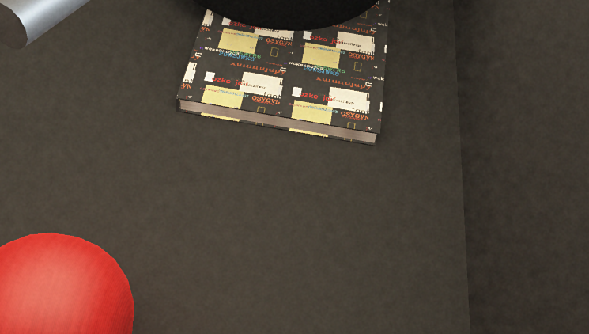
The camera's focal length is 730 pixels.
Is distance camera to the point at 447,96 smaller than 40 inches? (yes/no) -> yes
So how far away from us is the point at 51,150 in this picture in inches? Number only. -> 16.9
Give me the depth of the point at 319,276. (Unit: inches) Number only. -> 15.6
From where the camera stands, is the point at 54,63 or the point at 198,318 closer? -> point at 198,318
